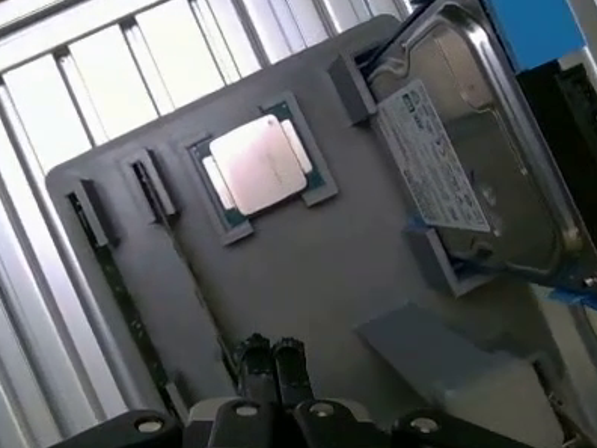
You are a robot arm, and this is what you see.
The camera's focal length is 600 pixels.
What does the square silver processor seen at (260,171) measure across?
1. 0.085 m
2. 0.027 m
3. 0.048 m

3.

